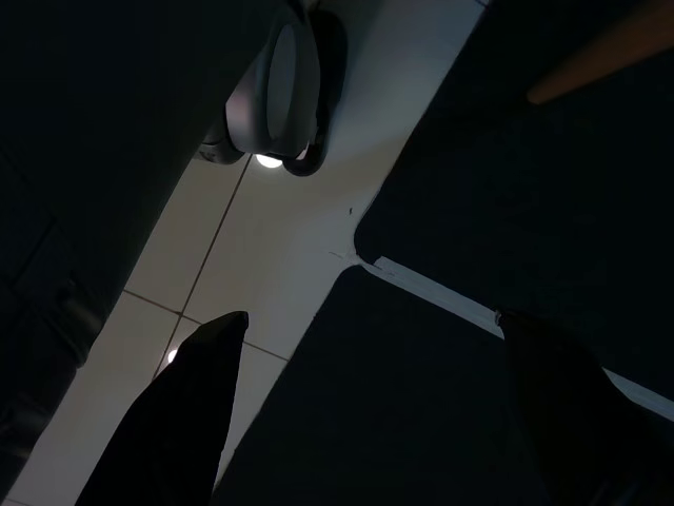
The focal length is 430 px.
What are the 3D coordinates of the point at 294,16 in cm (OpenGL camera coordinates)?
(-2.5, 12.9, -24.2)

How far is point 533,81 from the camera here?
54.4 centimetres

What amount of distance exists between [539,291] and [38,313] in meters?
0.67

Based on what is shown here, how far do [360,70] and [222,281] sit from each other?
36.8 cm

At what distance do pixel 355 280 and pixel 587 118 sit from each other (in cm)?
38.6

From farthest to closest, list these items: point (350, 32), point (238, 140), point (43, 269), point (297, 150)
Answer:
point (350, 32), point (297, 150), point (238, 140), point (43, 269)

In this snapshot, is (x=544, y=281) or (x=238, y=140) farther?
(x=544, y=281)

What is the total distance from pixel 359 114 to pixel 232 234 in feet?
0.83

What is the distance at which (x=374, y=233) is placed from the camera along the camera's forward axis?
0.62 m

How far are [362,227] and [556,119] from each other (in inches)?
11.62

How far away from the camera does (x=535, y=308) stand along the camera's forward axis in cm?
66.4

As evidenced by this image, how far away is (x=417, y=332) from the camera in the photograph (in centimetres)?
68.4

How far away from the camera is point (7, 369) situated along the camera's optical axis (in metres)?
0.10

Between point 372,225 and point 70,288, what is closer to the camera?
point 70,288

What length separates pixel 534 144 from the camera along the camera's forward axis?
57.4 cm

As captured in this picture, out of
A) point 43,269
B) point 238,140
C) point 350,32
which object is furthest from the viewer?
point 350,32

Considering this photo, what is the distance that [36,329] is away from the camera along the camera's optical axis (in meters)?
0.10

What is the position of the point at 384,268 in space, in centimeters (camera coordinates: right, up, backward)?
(7.1, -3.7, -64.3)

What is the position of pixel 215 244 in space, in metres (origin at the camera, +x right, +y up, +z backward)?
(-0.183, 0.000, -0.638)

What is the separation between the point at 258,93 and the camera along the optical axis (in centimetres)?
21.7

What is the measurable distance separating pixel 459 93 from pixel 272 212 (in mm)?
301

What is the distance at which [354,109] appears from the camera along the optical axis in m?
0.56

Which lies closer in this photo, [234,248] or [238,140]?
[238,140]
